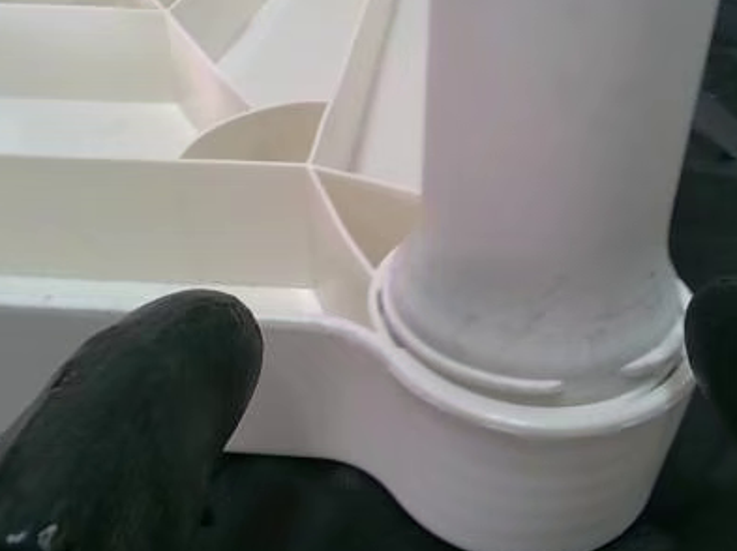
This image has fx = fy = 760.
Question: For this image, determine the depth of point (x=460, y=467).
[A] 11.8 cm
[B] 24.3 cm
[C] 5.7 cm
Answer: A

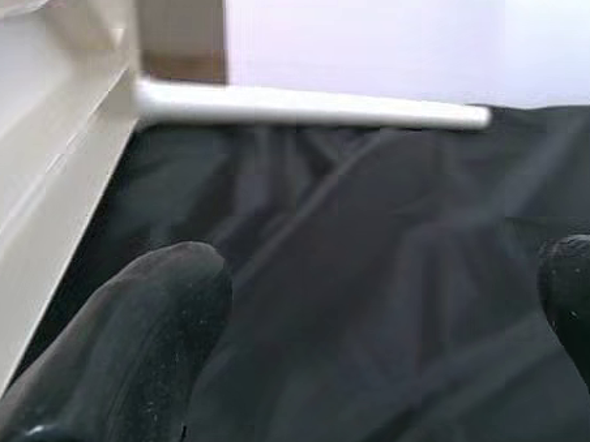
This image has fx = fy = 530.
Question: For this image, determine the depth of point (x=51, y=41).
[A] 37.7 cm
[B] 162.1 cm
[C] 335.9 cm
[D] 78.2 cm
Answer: A

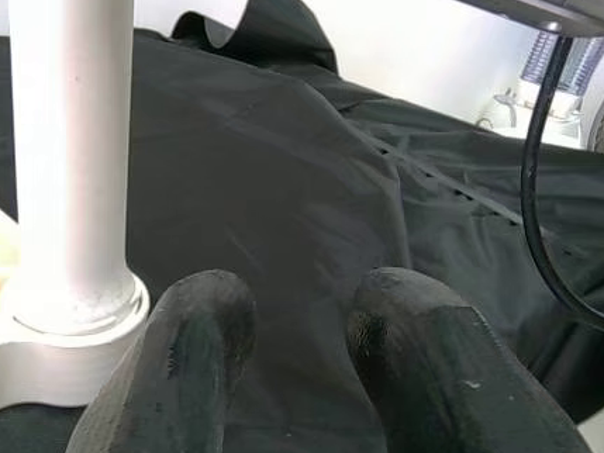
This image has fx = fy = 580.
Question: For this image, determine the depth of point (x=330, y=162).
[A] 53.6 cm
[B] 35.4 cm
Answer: A

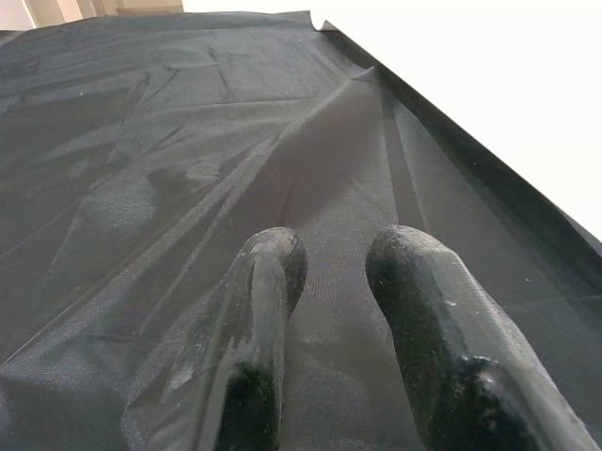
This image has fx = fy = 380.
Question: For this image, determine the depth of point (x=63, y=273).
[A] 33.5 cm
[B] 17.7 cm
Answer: B

